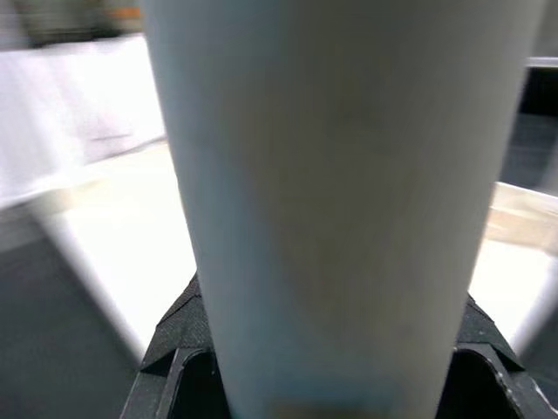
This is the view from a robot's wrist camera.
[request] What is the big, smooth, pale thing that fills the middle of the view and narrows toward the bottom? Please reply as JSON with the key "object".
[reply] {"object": "a smooth grey tapered cylinder, possibly a cup or tube"}
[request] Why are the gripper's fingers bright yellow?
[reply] They aren't yellow; the gripper's fingers are black.
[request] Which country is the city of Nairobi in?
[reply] Kenya
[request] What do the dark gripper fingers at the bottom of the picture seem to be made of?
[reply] They look like they are made of black plastic or rubber.
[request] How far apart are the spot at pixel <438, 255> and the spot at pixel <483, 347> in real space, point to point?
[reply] roughly 27 millimetres
